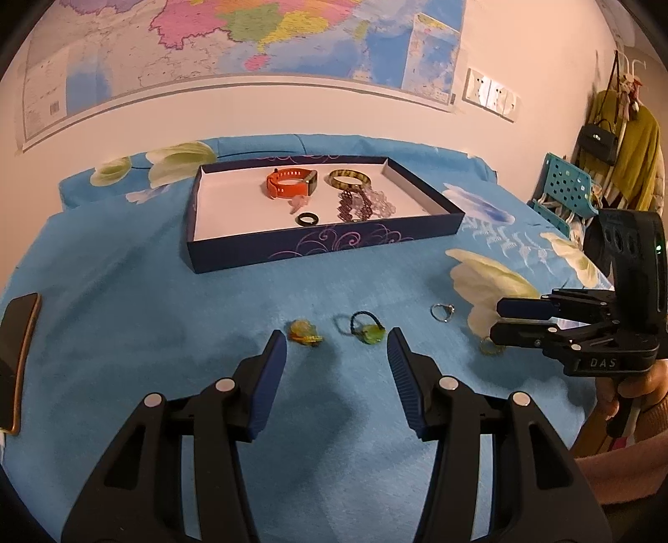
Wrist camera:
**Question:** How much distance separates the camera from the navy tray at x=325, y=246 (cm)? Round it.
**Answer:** 23 cm or so.

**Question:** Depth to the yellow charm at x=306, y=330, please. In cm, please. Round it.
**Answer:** Close to 16 cm.

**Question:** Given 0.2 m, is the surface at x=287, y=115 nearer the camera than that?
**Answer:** no

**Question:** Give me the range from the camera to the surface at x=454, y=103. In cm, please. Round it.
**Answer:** Its depth is about 46 cm.

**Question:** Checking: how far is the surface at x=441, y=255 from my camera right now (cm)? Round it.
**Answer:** 26 cm from the camera.

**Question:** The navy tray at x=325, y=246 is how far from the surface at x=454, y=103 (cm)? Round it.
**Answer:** Roughly 51 cm in a straight line.

